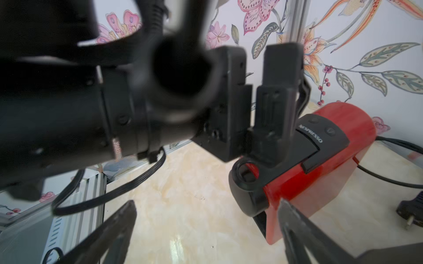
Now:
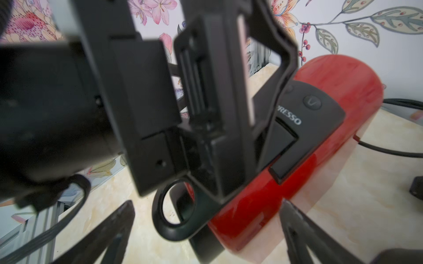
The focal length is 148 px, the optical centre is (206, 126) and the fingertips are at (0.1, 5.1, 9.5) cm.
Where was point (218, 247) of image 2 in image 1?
[265, 203]
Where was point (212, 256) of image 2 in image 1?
[263, 206]
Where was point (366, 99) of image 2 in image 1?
[364, 135]
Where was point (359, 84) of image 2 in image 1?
[361, 125]
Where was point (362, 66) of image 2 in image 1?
[364, 114]
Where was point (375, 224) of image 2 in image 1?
[366, 231]
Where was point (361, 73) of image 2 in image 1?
[362, 118]
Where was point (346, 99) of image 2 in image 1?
[351, 133]
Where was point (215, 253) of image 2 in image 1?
[263, 206]
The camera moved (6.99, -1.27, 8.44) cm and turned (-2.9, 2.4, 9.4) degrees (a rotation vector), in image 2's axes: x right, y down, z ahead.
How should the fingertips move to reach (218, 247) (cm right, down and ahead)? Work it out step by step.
Same point in image 1: (265, 203)
Lens distortion: small
Without the rotation = (265, 203) rotated by (2.9, -2.4, -9.4) degrees = (267, 183)
Parallax in y = 183 - 247 = -64 px
Pixels from centre = 183 - 126 = 57 px
Depth = (focal length × move down - pixels from centre × move ahead) / parallax = (148 × (-1.27) - 57 × 8.44) / (-64) = (-187.96 - 481.08) / (-64) = -669.04 / (-64) = 10.5 cm
Right of the camera ≈ 0.9 cm
Down from the camera ≈ 8.0 cm
Offset = (right, down, depth) - fingertips = (0.9, 8.0, 10.5) - (0.1, 5.1, 9.5) = (0.8, 2.9, 1.0) cm
Between the fingers? no
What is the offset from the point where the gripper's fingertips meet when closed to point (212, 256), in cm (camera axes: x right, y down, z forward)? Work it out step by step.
Same point in image 1: (263, 206)
Lens distortion: small
Without the rotation = (263, 206) rotated by (2.9, -2.4, -9.4) degrees = (266, 186)
Parallax in y = 186 - 256 = -70 px
Pixels from centre = 186 - 126 = 60 px
Depth = (focal length × move down - pixels from centre × move ahead) / parallax = (148 × (-1.27) - 60 × 8.44) / (-70) = (-187.96 - 506.4) / (-70) = -694.36 / (-70) = 9.9 cm
Right of the camera ≈ 0.4 cm
Down from the camera ≈ 8.1 cm
Offset = (right, down, depth) - fingertips = (0.4, 8.1, 9.9) - (0.1, 5.1, 9.5) = (0.3, 3.0, 0.4) cm
Between the fingers? no
